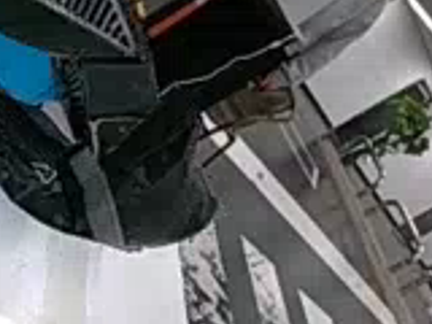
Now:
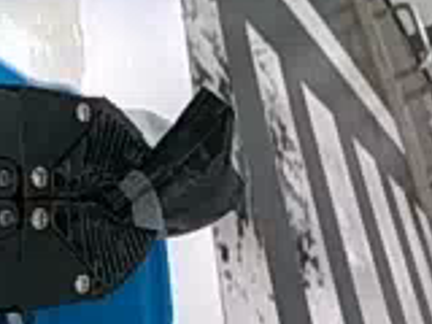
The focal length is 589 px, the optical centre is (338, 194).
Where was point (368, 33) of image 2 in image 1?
[360, 230]
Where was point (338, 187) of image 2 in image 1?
out of view
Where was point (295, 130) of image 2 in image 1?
out of view
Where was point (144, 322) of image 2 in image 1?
out of view
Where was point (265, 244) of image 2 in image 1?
out of view
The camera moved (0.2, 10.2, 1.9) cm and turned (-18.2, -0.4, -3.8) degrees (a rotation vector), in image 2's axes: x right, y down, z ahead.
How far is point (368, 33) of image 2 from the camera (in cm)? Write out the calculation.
In image 1: (360, 230)
Lens distortion: small
Without the rotation = (360, 230) rotated by (18.2, 0.4, 3.8) degrees = (369, 41)
Shift in y = 41 − 33 = 8 px, too small to triangulate
Estimated depth ≈ 773.6 cm
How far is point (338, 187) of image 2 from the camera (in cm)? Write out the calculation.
In image 1: out of view, so can't triangulate
Estimated depth ≈ 392.8 cm
